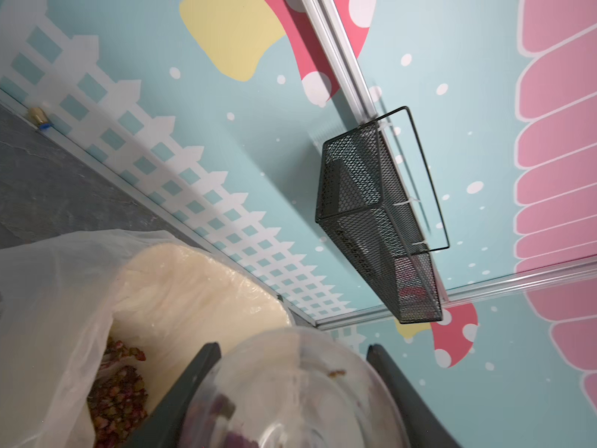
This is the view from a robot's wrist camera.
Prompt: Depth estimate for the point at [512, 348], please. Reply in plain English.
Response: Its depth is about 67.5 centimetres.

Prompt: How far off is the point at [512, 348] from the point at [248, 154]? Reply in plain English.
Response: Roughly 80.3 centimetres.

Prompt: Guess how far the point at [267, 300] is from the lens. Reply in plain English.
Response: Maybe 27.1 centimetres.

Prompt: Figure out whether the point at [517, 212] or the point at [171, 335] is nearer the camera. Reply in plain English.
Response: Looks like the point at [171, 335].

